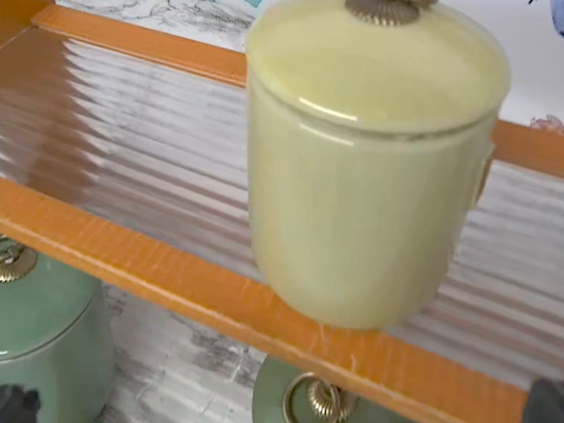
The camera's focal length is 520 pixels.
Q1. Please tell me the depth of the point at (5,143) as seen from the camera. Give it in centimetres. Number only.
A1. 24.9

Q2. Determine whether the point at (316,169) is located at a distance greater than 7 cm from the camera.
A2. Yes

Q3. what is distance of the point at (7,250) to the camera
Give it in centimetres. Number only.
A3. 25.1

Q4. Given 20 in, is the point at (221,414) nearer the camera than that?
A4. Yes

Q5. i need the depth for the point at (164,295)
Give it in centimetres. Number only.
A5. 19.5

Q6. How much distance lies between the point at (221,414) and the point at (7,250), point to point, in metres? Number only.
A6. 0.154

